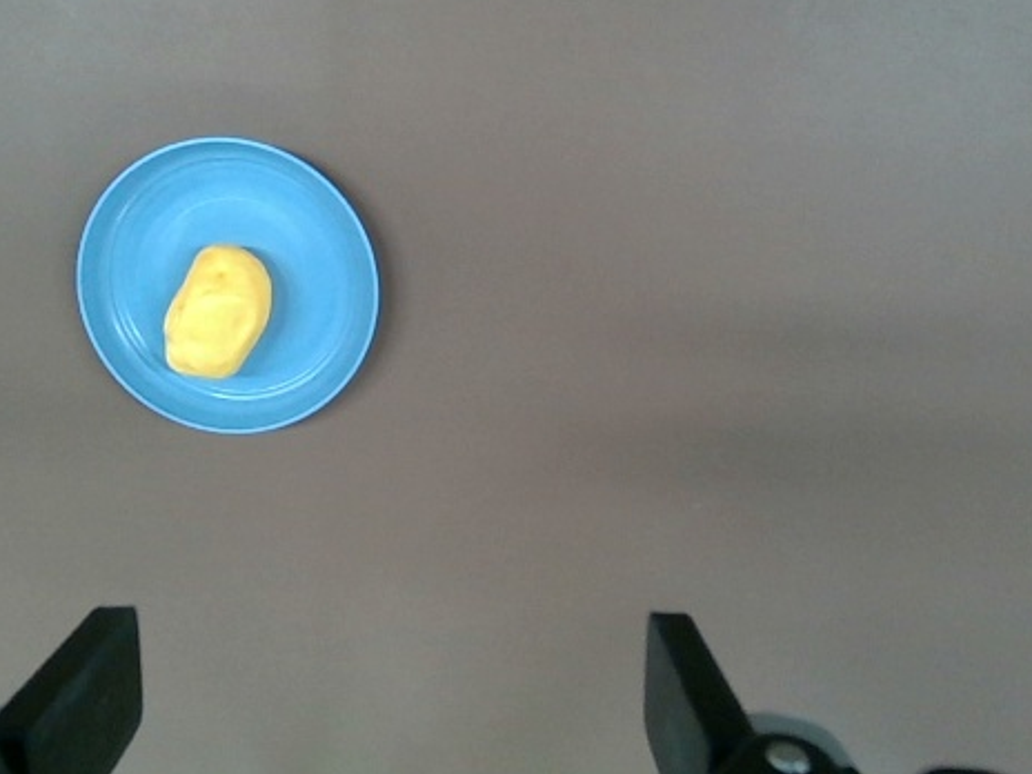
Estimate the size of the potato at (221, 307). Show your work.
Physical size ~ 9.0 cm
Endpoints: (188, 375), (250, 251)
Apparent size = sqrt((250 - 188)**2 + (375 - 251)**2) = 139 px
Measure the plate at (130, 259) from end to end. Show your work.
Physical size ~ 20.3 cm
Endpoints: (76, 285), (379, 285)
Apparent size = 379 - 76 = 303 px
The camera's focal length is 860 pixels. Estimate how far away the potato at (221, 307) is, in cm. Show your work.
Depth = focal length * physical size / apparent size = 860 * 9.0 / 139 = 55.7 cm
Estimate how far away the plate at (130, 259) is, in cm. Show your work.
Depth = focal length * physical size / apparent size = 860 * 20.3 / 303 = 57.6 cm
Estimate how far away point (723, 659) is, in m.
0.66
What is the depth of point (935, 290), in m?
0.59
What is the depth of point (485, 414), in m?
0.61
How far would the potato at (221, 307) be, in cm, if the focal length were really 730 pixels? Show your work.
Depth = focal length * physical size / apparent size = 730 * 9.0 / 139 = 47.3 cm
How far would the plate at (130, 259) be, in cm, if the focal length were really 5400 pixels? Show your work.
Depth = focal length * physical size / apparent size = 5400 * 20.3 / 303 = 361.8 cm
